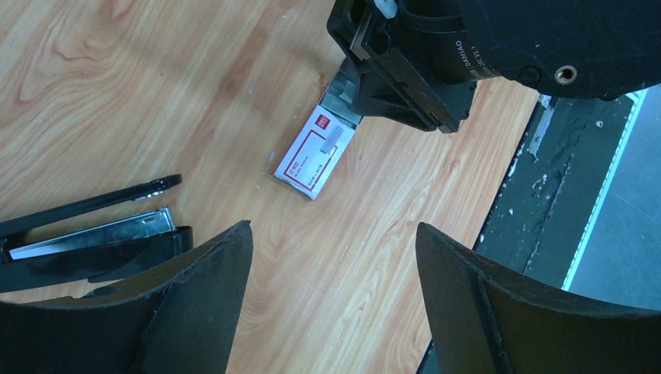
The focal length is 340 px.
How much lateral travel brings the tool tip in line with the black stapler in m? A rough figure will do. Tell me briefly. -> From here, 0.15 meters left.
